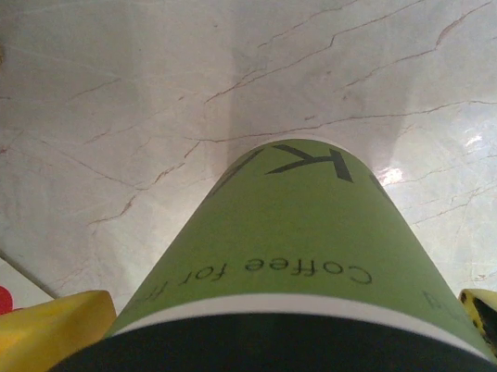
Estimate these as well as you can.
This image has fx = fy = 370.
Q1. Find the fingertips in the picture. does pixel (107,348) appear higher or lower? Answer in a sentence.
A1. Pixel (107,348) is lower in the picture.

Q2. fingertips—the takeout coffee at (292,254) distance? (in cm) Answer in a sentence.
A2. From the fingertips, the distance to the takeout coffee at (292,254) comes to 4 centimeters.

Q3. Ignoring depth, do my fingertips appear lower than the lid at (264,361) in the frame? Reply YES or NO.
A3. NO.

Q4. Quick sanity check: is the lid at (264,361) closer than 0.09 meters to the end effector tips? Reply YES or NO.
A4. YES

